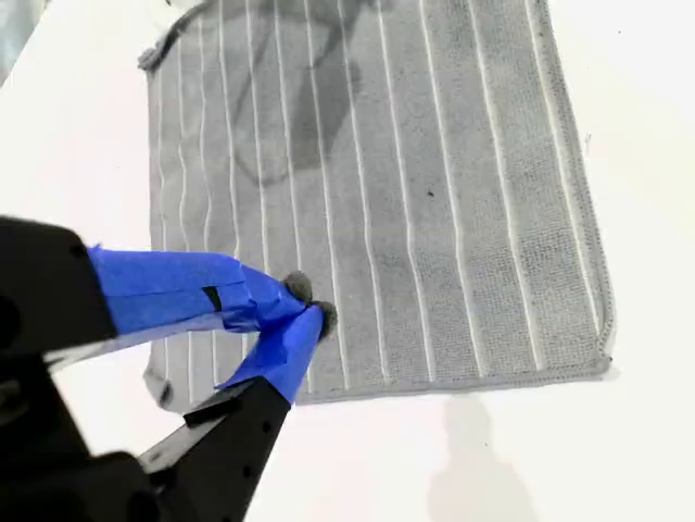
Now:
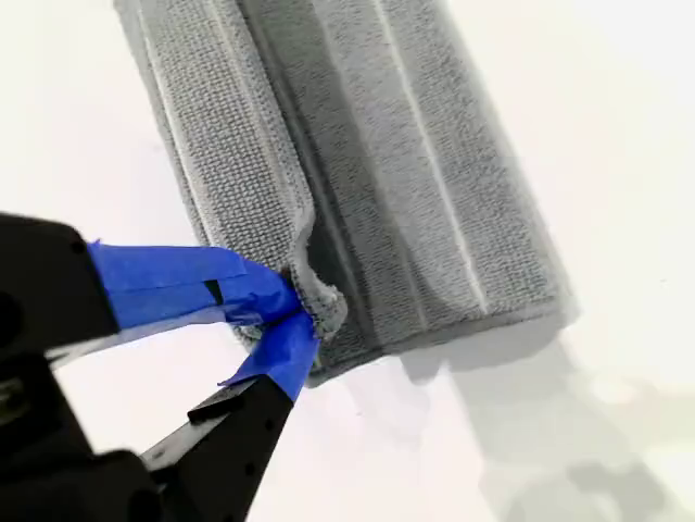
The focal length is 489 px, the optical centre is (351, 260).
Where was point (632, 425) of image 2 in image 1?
[335, 458]
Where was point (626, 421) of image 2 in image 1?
[332, 454]
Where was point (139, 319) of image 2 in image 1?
on the gripper
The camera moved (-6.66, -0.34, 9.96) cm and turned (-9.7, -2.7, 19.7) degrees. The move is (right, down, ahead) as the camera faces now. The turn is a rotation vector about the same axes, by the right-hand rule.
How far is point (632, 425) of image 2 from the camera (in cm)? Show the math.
Same point in image 1: (335, 458)
Lens distortion: small
Without the rotation = (335, 458) rotated by (9.7, 2.7, -19.7) degrees = (409, 359)
Disparity in x = 409 − 632 = -223 px
Pixels from centre = 409 − 351 = 58 px
Depth = (focal length × move right − pixels from centre × move ahead) ÷ disparity = (489 × (-6.66) − 58 × 9.96) ÷ (-223) = (-3256.74 − 577.68) ÷ (-223) = -3834.42 ÷ (-223) = 17.2 cm
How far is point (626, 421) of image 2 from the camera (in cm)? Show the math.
Same point in image 1: (332, 454)
Lens distortion: small
Without the rotation = (332, 454) rotated by (9.7, 2.7, -19.7) degrees = (405, 357)
Disparity in x = 405 − 626 = -221 px
Pixels from centre = 405 − 351 = 54 px
Depth = (focal length × move right − pixels from centre × move ahead) ÷ disparity = (489 × (-6.66) − 54 × 9.96) ÷ (-221) = (-3256.74 − 537.84) ÷ (-221) = -3794.58 ÷ (-221) = 17.2 cm
